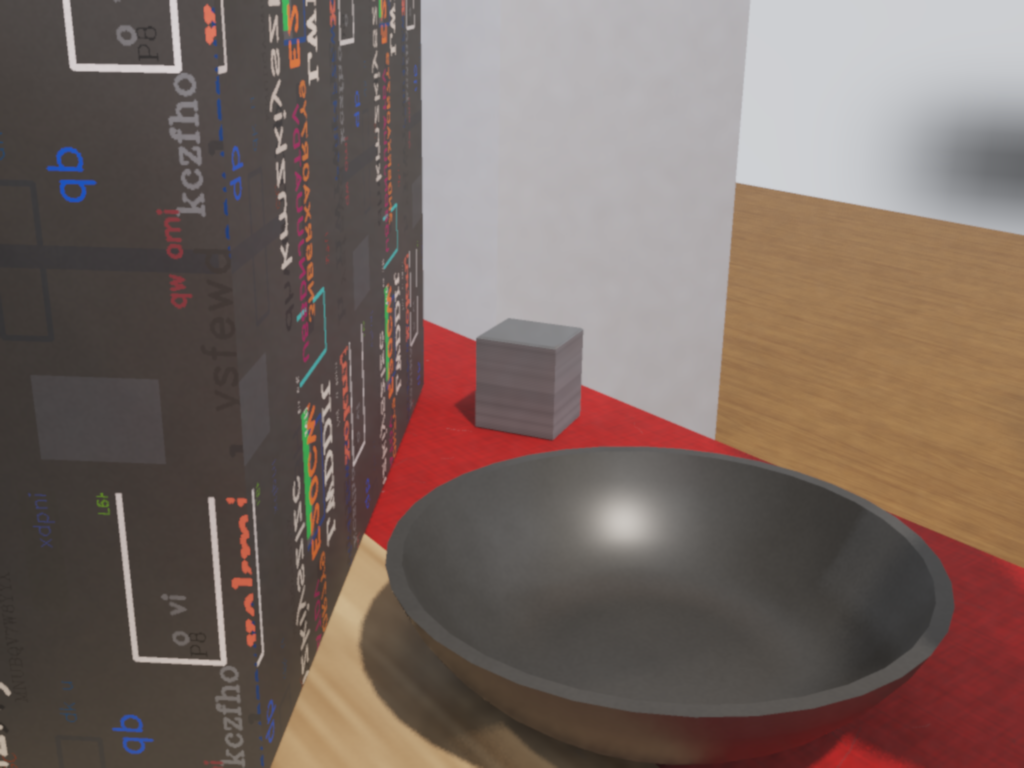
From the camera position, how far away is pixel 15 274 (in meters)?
0.161

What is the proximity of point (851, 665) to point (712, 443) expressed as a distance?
0.451 feet

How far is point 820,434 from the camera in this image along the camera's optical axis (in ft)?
8.283

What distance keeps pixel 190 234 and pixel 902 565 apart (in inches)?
5.57

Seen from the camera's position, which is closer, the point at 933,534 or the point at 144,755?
the point at 144,755

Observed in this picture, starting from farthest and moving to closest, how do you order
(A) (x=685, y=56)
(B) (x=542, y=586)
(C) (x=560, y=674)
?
(A) (x=685, y=56) → (B) (x=542, y=586) → (C) (x=560, y=674)

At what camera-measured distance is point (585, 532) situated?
24.9 cm

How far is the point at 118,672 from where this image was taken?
0.181m

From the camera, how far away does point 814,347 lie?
3144 millimetres

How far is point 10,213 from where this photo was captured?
0.517 ft

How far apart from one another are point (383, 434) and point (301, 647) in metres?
0.092

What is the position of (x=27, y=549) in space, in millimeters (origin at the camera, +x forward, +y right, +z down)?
(175, -74, 25)

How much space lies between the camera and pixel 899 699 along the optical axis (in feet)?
0.713

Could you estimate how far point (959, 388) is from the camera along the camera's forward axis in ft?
9.307

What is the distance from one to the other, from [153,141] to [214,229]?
0.046ft

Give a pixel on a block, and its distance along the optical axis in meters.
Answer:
(528, 378), 0.335 meters

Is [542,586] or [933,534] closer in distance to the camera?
[542,586]

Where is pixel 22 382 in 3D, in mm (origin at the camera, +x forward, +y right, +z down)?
(166, -71, 0)
